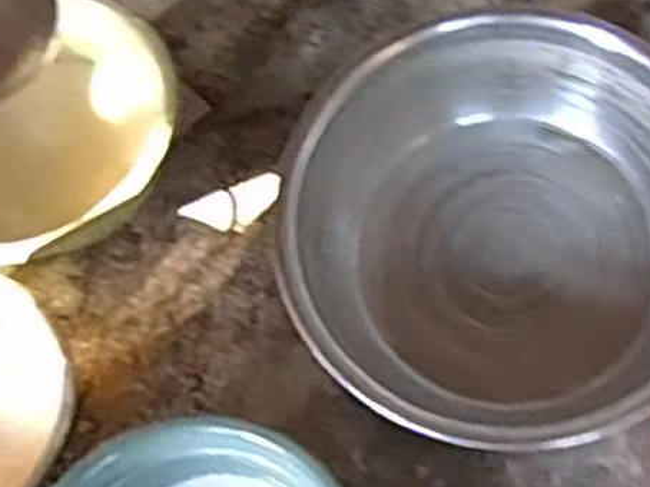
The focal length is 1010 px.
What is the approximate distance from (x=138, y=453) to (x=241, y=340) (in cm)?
25.9

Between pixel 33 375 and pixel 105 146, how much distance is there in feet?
1.254

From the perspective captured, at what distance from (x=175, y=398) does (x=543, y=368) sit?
55.3cm

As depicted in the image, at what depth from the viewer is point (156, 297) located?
5.364 ft

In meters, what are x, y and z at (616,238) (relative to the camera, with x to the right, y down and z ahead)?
(0.452, -0.007, 1.531)

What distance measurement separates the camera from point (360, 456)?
4.817ft

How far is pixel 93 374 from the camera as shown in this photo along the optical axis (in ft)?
5.226

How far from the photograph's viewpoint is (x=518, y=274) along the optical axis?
5.195 feet

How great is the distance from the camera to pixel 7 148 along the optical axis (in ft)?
5.641

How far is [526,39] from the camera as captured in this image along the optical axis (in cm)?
148.4

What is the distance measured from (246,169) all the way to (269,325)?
0.272 metres

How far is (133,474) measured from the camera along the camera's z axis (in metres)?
1.389

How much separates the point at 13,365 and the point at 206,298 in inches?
12.92

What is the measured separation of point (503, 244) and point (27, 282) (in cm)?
73.6

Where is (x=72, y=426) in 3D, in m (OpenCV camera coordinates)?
(-0.360, 0.261, 1.542)

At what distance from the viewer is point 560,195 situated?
1550mm

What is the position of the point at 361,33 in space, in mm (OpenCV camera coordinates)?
(62, -356, 1698)

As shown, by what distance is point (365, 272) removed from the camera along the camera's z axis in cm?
156.9
